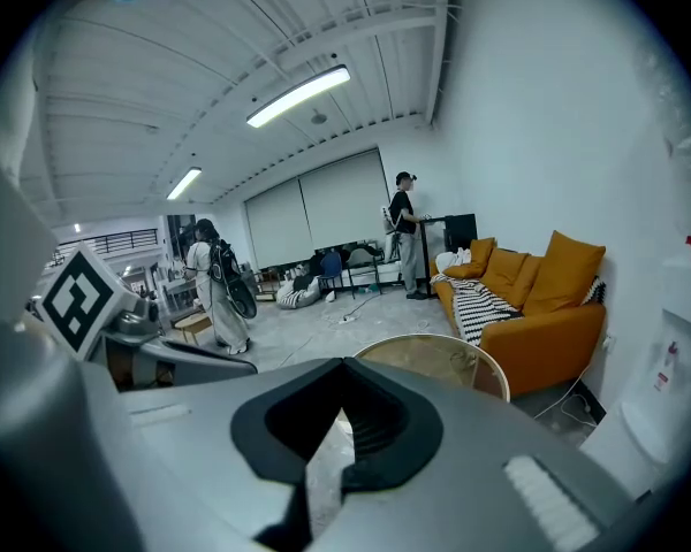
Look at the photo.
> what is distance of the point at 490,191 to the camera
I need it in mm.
approximately 1235 millimeters
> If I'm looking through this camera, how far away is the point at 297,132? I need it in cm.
approximately 219.5 centimeters
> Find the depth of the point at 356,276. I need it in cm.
approximately 302.4 centimeters
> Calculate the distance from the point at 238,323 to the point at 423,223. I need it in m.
approximately 2.402 meters
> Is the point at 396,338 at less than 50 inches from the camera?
yes
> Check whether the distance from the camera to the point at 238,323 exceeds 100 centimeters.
yes
